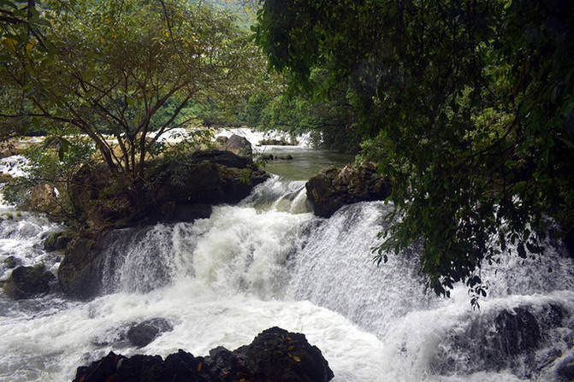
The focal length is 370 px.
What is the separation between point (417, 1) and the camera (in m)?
3.78

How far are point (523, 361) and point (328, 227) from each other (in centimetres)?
464

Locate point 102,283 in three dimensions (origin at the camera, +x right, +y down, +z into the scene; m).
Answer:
(-4.63, 2.32, 9.28)

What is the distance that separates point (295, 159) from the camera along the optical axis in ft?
52.5

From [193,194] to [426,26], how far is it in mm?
8531

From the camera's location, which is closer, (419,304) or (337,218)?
(419,304)

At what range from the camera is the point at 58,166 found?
387 inches

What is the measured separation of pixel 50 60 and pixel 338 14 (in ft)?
7.42

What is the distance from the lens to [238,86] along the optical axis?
30.8 feet

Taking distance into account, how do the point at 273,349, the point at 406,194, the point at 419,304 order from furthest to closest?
the point at 419,304, the point at 273,349, the point at 406,194

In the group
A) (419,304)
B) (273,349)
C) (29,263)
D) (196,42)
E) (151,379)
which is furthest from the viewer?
(29,263)

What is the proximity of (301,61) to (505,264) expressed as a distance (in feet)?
15.1

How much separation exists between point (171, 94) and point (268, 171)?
4731 mm

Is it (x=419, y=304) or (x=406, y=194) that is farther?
(x=419, y=304)

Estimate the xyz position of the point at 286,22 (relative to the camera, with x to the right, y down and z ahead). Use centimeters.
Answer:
(-1, -144, 315)

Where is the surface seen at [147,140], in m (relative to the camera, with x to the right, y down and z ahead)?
(-4.10, -1.49, 10.89)

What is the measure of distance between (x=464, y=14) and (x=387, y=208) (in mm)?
5427

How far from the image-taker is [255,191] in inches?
446

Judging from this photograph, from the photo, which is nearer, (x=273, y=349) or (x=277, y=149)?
(x=273, y=349)

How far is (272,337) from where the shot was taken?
198 inches

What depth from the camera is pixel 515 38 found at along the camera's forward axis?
222 centimetres

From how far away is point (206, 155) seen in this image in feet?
37.3

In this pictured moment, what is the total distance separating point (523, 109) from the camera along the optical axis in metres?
2.09
